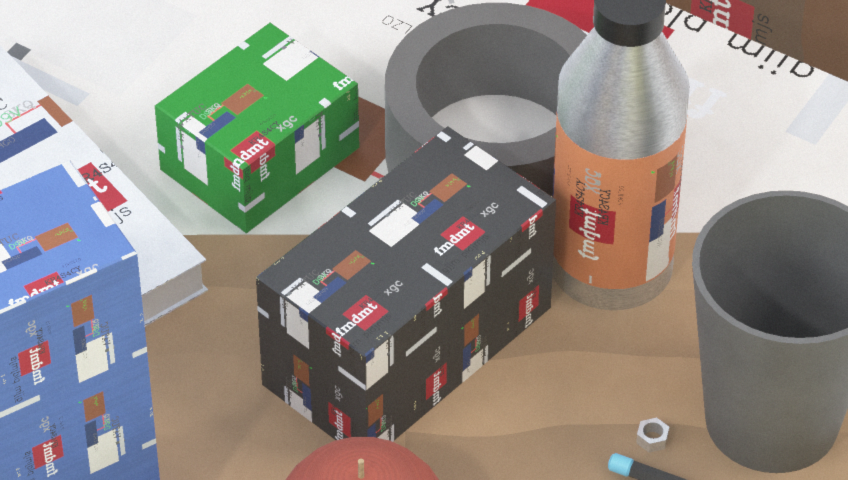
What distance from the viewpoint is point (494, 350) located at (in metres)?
1.429

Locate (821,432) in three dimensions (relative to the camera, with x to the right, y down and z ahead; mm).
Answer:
(170, 82, 1370)

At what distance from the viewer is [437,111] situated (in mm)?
1530

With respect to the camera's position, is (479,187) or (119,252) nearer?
(119,252)

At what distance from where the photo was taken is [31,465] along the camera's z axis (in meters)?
1.271

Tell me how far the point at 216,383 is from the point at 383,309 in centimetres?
10.8

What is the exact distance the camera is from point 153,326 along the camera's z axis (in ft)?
4.735

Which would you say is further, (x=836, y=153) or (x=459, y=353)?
(x=836, y=153)

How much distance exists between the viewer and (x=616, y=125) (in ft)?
4.462

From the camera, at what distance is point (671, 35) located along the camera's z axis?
1.568 meters

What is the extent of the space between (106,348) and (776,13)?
2.165 feet

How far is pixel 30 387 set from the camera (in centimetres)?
123.7

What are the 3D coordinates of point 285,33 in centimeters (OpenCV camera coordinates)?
(-6.5, -9.7, 150.4)

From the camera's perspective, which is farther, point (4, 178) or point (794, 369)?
point (4, 178)

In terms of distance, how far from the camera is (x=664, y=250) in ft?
4.705

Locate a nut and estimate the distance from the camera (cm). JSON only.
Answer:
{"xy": [656, 428], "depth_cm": 140.2}

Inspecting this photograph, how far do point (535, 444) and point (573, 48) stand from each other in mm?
202

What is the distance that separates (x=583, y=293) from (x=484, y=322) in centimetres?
6.3
